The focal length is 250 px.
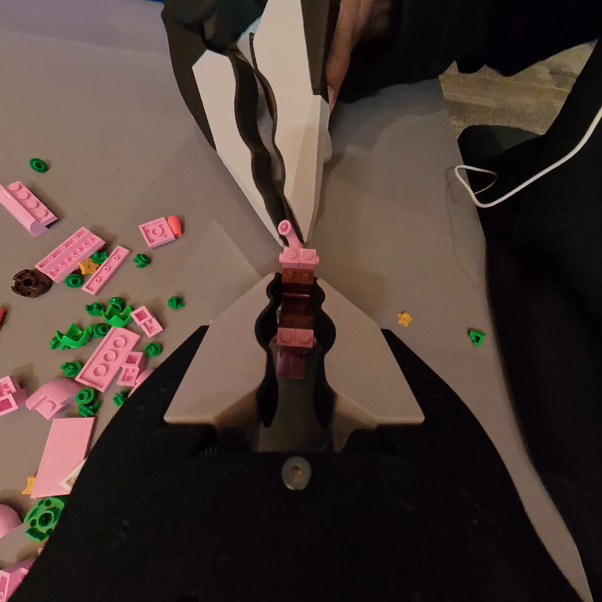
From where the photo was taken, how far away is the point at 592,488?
13.2cm

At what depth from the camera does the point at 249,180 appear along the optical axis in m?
0.132

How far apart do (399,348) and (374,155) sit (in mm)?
188

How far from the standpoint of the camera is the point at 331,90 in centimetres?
13.9

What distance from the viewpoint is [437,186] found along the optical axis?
21.2cm

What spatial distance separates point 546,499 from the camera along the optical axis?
0.493ft

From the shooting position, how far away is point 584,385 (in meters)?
0.136

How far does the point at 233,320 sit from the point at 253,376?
0.096ft

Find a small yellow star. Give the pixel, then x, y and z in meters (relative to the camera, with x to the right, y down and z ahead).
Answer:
(404, 319), at (0.069, 0.012, 0.169)

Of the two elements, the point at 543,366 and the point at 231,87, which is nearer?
the point at 231,87

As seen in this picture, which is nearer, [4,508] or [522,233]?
[4,508]

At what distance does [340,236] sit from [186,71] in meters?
0.125

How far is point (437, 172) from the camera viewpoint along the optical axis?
216 millimetres

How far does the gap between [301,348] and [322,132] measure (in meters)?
0.100

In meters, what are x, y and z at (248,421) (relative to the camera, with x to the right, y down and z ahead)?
(-0.014, 0.033, 0.069)

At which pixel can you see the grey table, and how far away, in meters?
(374, 228), 0.189 meters

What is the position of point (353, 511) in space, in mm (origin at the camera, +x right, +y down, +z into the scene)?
(9, 38, 45)

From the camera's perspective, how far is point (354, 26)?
13.6 centimetres
